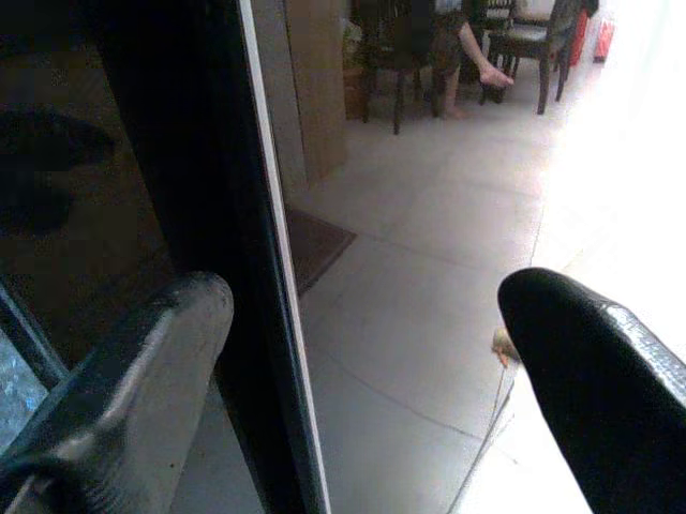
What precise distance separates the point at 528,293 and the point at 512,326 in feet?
0.03

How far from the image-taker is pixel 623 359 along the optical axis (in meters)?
0.07

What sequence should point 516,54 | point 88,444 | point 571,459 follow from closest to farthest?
point 88,444
point 571,459
point 516,54

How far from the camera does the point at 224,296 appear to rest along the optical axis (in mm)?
99

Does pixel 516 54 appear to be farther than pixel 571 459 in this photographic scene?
Yes

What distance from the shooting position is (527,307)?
9.3 centimetres

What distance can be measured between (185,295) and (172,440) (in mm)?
25

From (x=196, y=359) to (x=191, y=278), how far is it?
1.9 centimetres

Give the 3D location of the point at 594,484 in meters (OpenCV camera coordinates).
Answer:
(0.041, 0.038, 0.071)

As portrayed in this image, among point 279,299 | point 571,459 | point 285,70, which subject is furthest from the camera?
point 279,299

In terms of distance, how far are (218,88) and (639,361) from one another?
0.333 feet

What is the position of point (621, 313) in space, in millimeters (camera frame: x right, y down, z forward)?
(47, 10, 74)

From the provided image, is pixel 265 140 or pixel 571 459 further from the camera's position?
pixel 265 140

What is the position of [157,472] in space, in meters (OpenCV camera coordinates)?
(-0.028, 0.033, 0.066)

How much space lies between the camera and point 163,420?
0.07 metres

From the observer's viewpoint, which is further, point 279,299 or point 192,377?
point 279,299

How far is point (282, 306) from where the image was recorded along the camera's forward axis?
0.486 feet

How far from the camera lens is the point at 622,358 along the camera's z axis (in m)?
0.07

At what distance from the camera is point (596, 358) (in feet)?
0.23

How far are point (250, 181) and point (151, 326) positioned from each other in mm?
60

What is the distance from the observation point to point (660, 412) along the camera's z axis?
0.06 m

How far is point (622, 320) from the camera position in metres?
0.07
